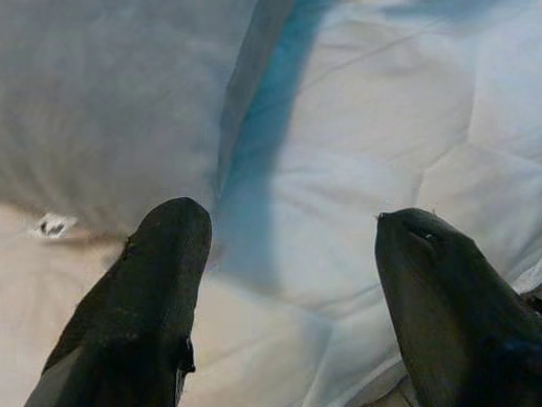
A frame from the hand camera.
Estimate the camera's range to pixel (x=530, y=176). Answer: 272 millimeters
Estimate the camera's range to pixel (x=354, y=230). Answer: 266 millimeters
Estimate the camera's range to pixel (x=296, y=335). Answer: 260 millimeters
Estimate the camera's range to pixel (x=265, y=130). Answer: 287 millimeters
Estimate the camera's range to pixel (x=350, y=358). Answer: 272 millimeters
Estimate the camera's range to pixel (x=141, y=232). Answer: 86 millimeters
